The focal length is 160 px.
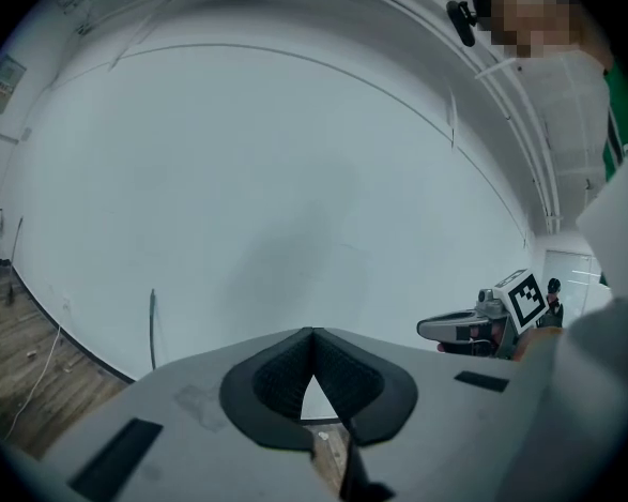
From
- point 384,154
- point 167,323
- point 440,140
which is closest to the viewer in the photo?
point 167,323

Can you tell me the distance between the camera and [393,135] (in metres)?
0.72

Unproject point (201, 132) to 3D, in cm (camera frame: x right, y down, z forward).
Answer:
(-47.7, -51.0, 50.9)

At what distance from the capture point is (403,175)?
2.451 feet

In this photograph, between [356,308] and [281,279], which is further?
[356,308]

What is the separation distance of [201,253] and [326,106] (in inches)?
34.45

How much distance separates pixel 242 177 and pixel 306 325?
2.267 feet

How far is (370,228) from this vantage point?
28.40 inches

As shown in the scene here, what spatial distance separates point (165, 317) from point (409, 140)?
154.4 centimetres

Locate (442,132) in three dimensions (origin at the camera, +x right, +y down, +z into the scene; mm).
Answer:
(908, -831, 808)

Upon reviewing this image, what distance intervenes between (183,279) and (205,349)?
34.4cm

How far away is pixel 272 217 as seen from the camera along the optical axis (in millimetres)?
619

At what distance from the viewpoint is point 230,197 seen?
573 mm

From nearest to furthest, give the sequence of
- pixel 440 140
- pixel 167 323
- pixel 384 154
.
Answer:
1. pixel 167 323
2. pixel 384 154
3. pixel 440 140

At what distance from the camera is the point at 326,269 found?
0.69 metres

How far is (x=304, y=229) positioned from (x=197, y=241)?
437mm

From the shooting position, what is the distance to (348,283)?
717mm

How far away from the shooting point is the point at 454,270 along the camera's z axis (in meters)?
0.90

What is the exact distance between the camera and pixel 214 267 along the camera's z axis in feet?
1.91

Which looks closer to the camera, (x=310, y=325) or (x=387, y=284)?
(x=310, y=325)

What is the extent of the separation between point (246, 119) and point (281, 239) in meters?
0.55

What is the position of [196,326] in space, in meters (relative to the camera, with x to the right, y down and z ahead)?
(-0.516, 0.338, 0.578)
